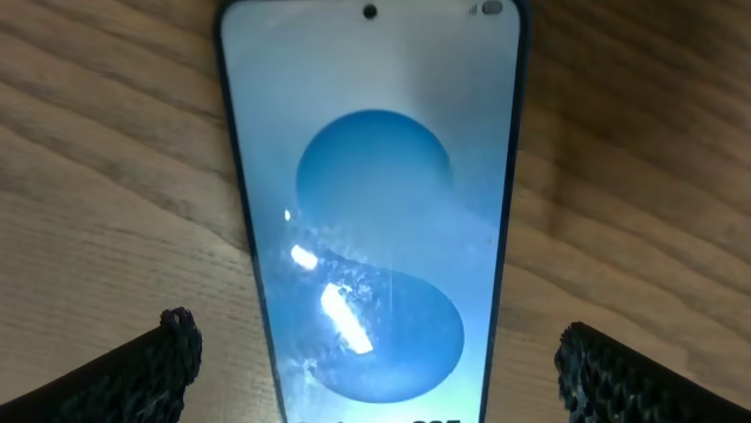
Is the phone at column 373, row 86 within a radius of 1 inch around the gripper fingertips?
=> No
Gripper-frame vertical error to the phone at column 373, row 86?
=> Up by 5.9 cm
